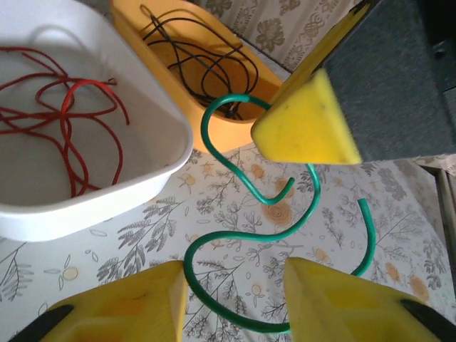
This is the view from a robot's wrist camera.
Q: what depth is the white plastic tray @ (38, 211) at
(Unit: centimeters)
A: 14.8
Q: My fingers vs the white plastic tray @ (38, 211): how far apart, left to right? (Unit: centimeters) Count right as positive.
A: -10.5
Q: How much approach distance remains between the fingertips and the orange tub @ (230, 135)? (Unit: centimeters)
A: 20.8
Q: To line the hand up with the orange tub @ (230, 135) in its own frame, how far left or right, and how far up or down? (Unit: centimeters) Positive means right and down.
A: [-0.3, 2.0]
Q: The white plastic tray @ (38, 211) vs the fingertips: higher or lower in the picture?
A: higher
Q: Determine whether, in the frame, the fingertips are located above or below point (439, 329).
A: above
